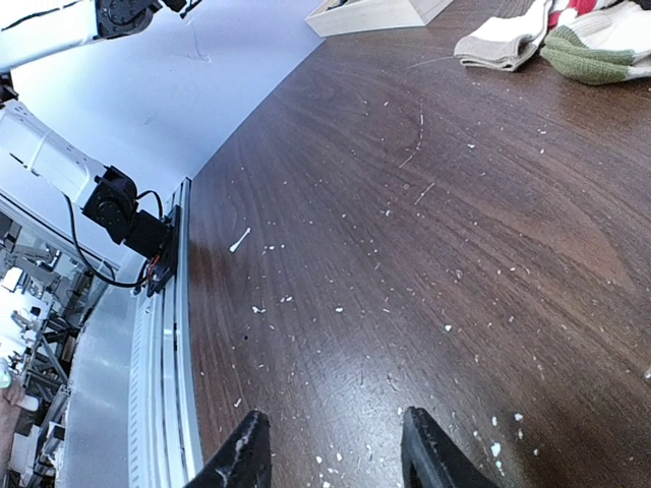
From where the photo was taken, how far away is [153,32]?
49.6cm

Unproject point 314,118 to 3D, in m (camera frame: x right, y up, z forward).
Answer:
(-0.017, 0.143, 0.384)

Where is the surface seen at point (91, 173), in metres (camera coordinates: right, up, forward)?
(-0.325, 0.093, 0.388)

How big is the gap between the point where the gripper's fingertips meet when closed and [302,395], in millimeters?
102

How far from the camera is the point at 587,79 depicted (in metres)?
0.147

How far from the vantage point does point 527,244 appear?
0.476 ft

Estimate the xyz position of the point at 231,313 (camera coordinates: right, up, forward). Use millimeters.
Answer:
(-84, -61, 283)

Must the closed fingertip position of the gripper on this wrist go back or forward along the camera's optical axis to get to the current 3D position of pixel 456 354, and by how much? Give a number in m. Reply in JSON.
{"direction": "forward", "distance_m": 0.050}

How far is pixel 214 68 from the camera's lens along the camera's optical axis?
0.566 meters

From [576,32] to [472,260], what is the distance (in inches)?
6.63

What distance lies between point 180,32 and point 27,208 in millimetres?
500

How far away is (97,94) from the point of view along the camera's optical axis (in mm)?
512

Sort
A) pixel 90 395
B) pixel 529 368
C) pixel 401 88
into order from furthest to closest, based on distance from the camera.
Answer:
pixel 90 395, pixel 401 88, pixel 529 368

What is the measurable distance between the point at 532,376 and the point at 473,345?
3.1 cm

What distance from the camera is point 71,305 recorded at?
1063mm

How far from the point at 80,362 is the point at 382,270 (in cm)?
75.9

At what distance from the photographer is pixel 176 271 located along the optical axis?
427 millimetres

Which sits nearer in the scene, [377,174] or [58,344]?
[377,174]

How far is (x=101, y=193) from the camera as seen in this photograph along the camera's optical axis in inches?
15.71

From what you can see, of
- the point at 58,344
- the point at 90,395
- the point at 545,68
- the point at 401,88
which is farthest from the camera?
the point at 58,344

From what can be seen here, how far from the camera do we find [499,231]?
15.9cm

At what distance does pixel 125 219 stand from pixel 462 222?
1.425 feet

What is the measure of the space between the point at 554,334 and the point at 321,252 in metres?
0.163

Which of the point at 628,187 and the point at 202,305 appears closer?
the point at 628,187

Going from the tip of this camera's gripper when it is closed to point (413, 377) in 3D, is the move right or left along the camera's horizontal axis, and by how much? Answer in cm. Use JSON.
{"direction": "right", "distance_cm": 3.7}

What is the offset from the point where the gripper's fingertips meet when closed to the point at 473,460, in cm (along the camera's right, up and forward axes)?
(5.6, -3.2, 1.9)

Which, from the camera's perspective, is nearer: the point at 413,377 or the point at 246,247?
the point at 413,377
